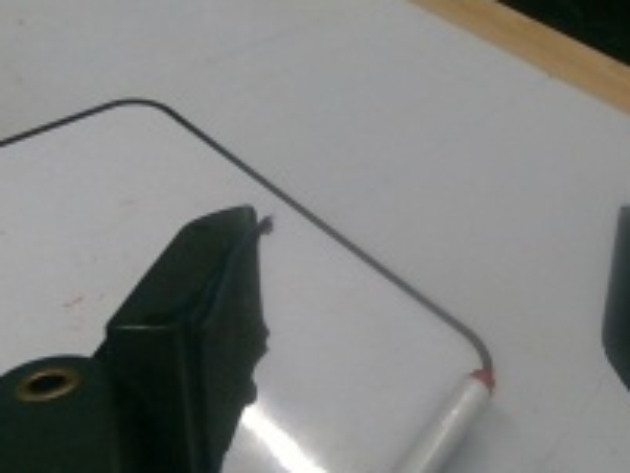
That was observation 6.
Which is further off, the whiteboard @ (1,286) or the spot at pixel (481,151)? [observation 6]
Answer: spot at pixel (481,151)
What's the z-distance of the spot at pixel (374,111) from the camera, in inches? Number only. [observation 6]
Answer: 13.3
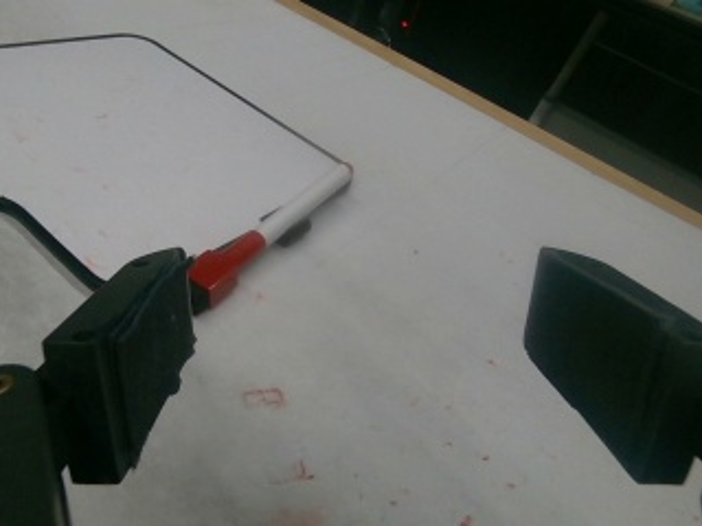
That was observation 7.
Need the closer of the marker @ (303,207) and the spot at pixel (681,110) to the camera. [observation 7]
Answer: marker @ (303,207)
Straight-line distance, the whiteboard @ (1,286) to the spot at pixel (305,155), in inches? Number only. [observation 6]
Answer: 5.2
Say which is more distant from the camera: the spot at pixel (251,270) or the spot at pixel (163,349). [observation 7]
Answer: spot at pixel (251,270)
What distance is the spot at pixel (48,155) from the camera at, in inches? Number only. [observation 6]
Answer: 11.1
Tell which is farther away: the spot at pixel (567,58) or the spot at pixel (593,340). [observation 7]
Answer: spot at pixel (567,58)
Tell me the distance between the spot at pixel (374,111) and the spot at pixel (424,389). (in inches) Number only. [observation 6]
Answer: 6.5
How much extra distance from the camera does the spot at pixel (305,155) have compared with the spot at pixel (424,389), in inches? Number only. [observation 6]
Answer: 3.5
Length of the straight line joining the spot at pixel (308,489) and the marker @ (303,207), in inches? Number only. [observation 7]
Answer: 5.2
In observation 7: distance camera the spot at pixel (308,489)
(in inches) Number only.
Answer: 5.7
